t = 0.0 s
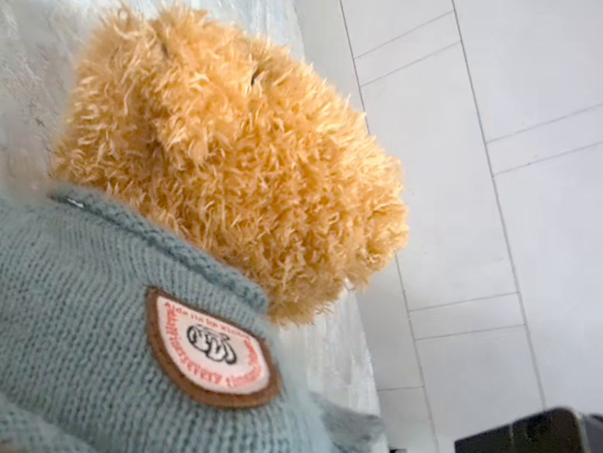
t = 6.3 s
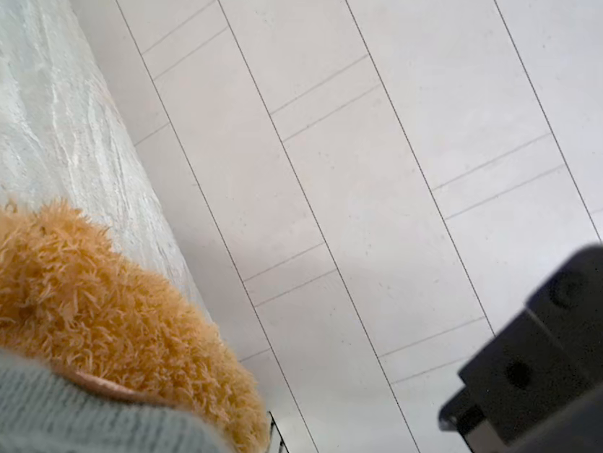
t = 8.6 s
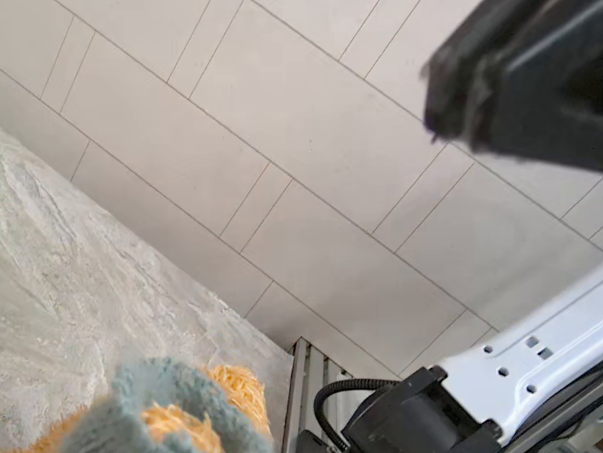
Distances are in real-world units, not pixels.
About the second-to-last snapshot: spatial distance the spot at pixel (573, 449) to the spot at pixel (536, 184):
658 mm
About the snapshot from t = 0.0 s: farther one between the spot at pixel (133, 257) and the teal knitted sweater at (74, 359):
The spot at pixel (133, 257)
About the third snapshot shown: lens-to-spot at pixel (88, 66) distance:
671 mm
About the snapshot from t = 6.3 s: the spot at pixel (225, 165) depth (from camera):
696 mm
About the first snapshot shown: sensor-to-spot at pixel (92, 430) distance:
82 mm
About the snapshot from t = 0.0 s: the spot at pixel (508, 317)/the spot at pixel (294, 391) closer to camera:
The spot at pixel (294, 391)
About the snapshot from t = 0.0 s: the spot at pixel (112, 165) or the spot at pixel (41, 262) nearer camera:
The spot at pixel (41, 262)
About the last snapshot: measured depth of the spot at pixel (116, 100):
680 mm
